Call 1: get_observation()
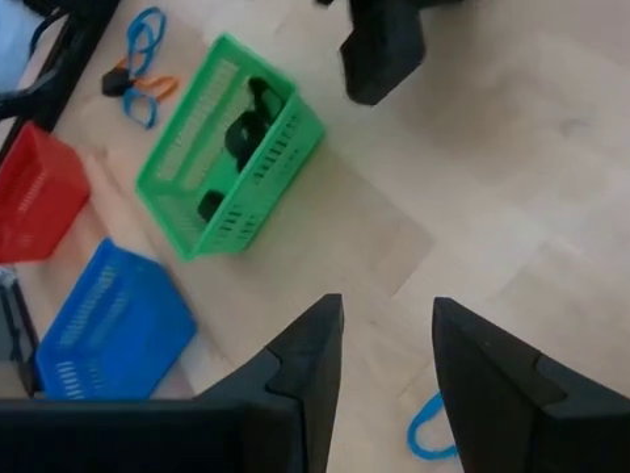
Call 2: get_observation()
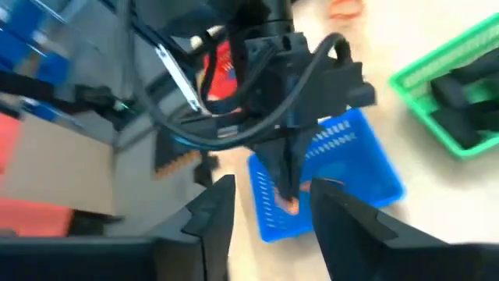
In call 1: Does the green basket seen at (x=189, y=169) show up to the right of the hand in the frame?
nope
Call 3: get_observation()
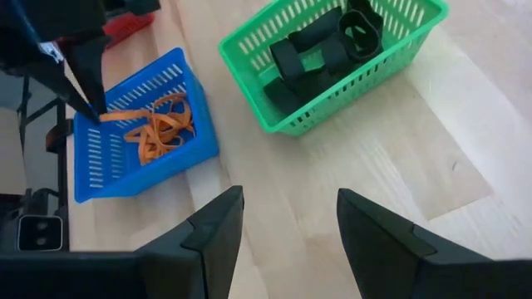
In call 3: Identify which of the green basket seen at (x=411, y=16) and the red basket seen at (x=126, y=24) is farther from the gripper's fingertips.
red basket
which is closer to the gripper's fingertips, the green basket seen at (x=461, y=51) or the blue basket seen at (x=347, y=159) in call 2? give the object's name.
blue basket
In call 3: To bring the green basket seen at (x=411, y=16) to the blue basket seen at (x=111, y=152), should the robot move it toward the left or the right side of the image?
left
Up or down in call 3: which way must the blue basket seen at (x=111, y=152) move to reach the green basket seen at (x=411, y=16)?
up
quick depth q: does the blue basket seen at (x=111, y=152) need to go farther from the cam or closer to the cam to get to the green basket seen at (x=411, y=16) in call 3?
closer
